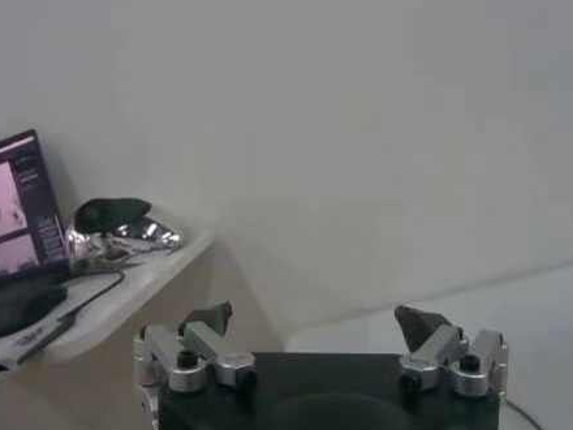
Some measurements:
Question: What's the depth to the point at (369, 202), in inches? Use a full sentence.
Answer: The estimated depth of the point at (369, 202) from the camera is 26.3 in.

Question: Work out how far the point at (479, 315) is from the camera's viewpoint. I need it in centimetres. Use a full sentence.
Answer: The depth of the point at (479, 315) is 58.1 cm.

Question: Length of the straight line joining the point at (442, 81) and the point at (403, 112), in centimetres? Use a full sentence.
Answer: A string stretched from the point at (442, 81) to the point at (403, 112) would measure 6.9 cm.

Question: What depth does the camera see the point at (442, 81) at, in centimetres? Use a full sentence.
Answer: The depth of the point at (442, 81) is 60.4 cm.

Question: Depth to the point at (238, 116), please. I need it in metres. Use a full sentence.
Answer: The point at (238, 116) sits 0.678 m from the camera.

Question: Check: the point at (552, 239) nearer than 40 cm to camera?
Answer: no

